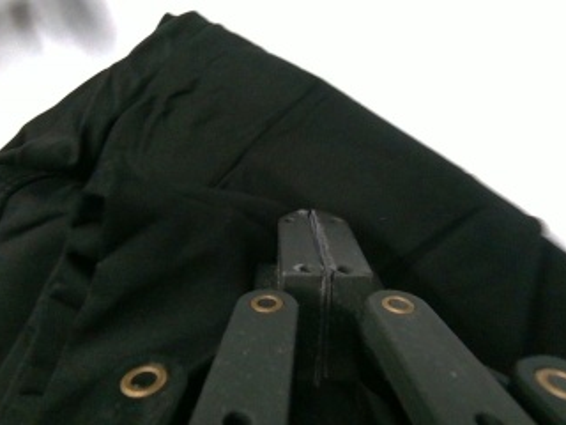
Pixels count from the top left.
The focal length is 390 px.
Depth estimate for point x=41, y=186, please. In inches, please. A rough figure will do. Point x=41, y=186 sits about 5 inches away.
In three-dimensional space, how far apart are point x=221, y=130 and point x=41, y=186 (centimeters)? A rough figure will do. The distance is about 6 centimeters.
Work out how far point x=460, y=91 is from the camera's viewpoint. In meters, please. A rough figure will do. 0.12 meters or so.
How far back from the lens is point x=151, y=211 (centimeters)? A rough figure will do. Close to 11 centimeters.
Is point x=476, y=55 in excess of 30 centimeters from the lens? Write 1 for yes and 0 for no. 0
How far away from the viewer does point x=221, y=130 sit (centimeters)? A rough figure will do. Around 12 centimeters.
